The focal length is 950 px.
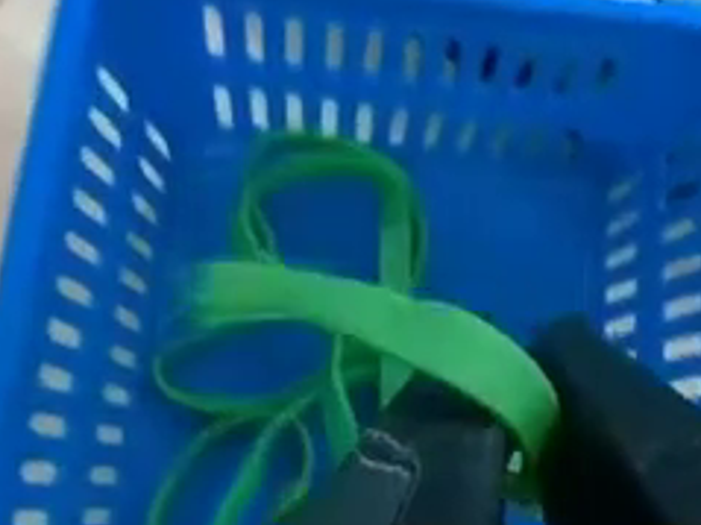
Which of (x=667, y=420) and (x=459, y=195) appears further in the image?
(x=459, y=195)

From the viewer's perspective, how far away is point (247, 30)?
168mm

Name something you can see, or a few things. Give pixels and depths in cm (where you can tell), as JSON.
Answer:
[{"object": "blue basket", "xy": [145, 27], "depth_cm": 16.3}, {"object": "green rubber band", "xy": [347, 315]}]

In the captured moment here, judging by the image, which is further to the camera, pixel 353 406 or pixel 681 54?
pixel 353 406

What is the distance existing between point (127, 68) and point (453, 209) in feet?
0.235

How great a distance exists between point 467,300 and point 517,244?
16mm

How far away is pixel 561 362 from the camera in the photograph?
0.294ft

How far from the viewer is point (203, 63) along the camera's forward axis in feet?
0.581

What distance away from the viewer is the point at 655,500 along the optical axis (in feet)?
0.213

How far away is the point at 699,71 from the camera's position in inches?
6.27

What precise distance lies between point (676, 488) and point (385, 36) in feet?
0.373

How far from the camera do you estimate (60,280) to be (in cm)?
14.9

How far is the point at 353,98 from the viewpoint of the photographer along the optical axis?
0.183 metres

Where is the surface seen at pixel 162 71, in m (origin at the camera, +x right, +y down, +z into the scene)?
(-0.034, -0.035, 0.176)

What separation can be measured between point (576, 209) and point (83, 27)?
10.4 centimetres

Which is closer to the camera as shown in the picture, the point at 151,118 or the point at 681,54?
the point at 681,54

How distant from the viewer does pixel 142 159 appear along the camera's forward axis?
0.594 feet

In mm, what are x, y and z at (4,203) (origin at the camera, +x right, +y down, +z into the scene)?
(-70, -12, 201)
